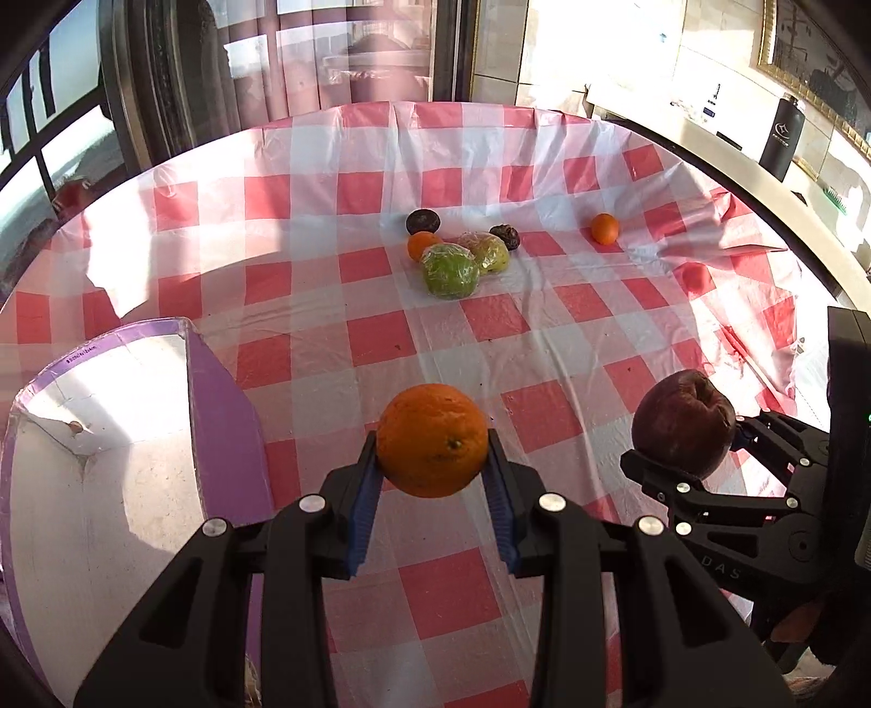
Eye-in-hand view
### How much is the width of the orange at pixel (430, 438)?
0.035m

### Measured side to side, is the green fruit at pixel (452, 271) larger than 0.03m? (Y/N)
Y

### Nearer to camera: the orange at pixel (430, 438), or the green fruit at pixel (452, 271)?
The orange

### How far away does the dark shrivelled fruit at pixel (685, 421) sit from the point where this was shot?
0.136m

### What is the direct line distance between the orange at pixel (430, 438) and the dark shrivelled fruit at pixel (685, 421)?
0.136m

